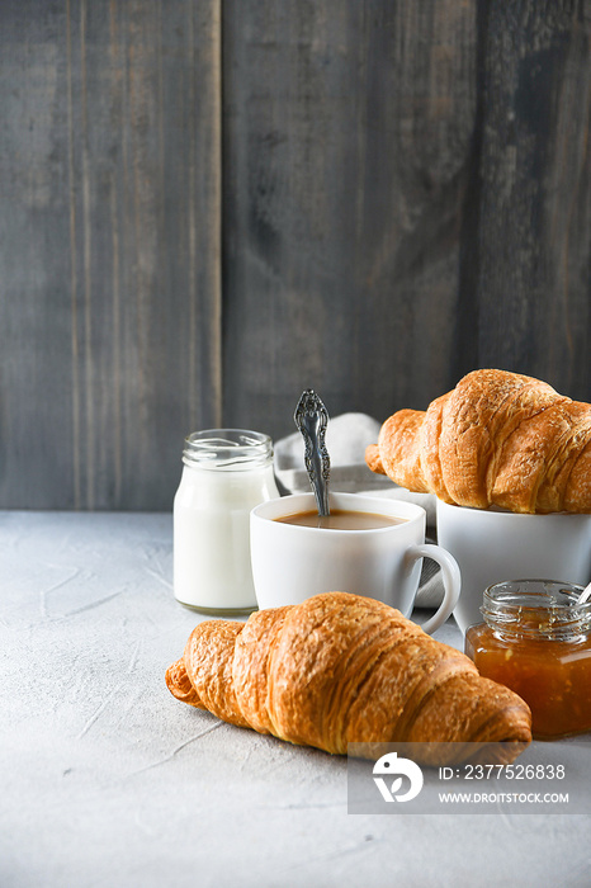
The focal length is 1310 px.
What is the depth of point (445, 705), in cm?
52.8
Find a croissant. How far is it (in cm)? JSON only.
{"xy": [346, 681], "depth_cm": 53.4}
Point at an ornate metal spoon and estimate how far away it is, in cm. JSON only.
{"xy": [315, 445], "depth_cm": 68.0}
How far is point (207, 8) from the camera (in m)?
0.91
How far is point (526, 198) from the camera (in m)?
0.92
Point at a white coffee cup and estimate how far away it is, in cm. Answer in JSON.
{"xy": [346, 555], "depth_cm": 61.1}
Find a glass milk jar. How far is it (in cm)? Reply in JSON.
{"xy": [220, 518], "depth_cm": 71.0}
